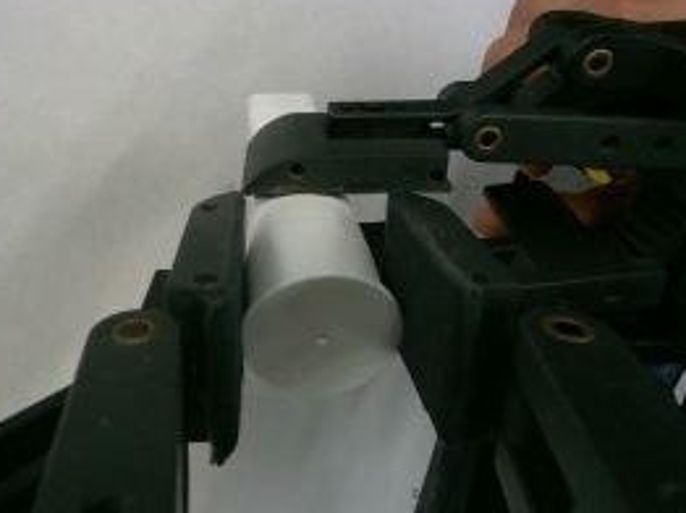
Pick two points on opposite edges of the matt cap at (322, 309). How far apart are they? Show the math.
True span ≈ 3.1 cm
Opposite edges: (322, 197), (322, 391)
Apparent span = 391 - 197 = 194 px
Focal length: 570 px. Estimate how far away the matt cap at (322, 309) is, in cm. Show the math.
Depth = focal length · true span / apparent span = 570 · 3.1 / 194 = 9.1 cm
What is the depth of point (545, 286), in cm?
12.1
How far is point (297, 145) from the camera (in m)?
0.10
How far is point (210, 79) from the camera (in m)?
0.21
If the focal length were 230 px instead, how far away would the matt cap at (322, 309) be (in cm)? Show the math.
Depth = focal length · true span / apparent span = 230 · 3.1 / 194 = 3.7 cm
